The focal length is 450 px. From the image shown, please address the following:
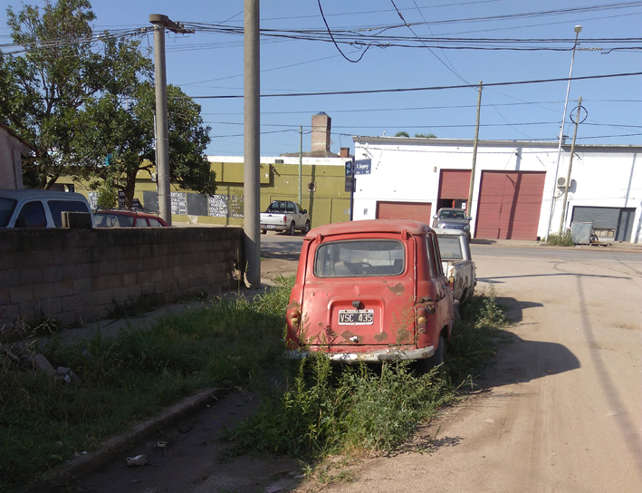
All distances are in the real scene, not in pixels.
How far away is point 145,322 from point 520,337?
581 centimetres

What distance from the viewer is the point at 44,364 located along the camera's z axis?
14.3ft

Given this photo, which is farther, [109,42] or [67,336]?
[109,42]

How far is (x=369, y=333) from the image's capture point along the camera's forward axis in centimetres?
457

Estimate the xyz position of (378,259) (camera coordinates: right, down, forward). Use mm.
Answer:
(638, 147, 5031)

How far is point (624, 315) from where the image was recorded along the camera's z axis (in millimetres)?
8344

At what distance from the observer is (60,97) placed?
12594 mm

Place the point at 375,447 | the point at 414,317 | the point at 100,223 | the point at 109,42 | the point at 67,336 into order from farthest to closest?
the point at 109,42, the point at 100,223, the point at 67,336, the point at 414,317, the point at 375,447

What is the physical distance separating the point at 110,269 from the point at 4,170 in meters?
5.40

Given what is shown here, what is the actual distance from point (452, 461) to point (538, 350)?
3735 mm

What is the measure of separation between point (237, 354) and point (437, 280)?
2605 millimetres

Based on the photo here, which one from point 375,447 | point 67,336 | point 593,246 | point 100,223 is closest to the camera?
point 375,447

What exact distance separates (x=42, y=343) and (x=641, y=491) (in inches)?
236

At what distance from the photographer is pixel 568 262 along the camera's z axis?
17.1m

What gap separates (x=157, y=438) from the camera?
3.99 m

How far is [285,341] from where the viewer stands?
16.2 feet

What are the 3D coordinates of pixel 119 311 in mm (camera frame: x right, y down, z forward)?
(-3266, 1047, 7273)

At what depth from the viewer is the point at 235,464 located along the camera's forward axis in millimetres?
3580

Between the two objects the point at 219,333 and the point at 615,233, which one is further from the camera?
the point at 615,233

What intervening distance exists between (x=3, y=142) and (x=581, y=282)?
14722 mm

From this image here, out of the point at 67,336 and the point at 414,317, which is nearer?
the point at 414,317

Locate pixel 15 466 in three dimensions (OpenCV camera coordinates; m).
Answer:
(-2.08, 1.50, 3.06)

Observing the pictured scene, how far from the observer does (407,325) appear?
4.46 meters
